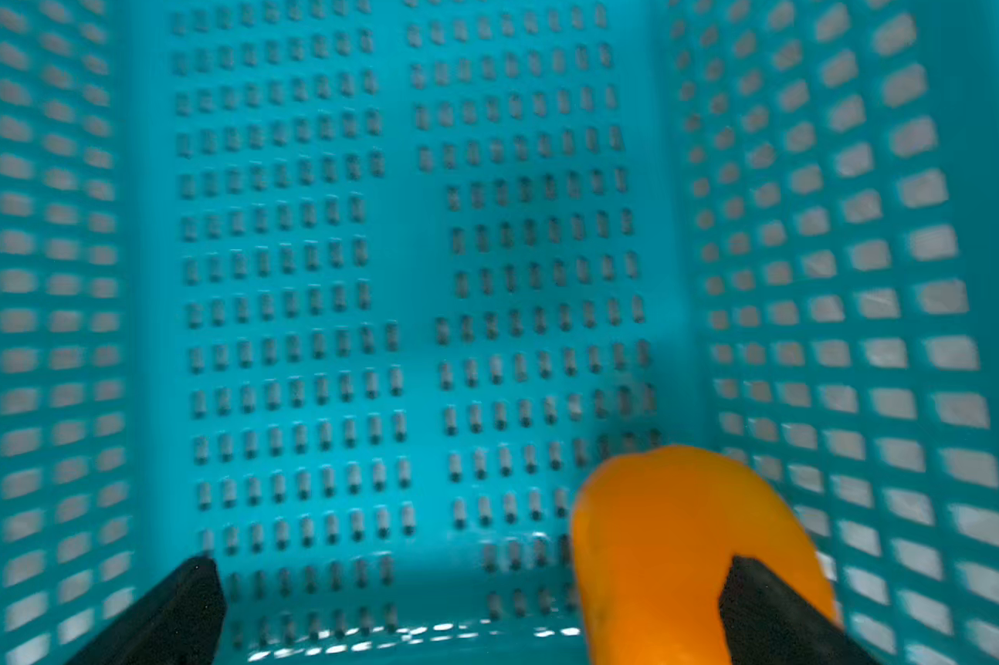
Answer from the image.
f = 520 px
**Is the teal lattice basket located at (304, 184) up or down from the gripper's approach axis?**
up

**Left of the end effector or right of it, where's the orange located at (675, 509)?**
right

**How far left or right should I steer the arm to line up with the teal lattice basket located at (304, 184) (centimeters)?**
6.4 cm to the left

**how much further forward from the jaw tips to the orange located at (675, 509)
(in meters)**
0.033 m

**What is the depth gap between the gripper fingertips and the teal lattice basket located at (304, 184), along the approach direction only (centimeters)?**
12.9 cm

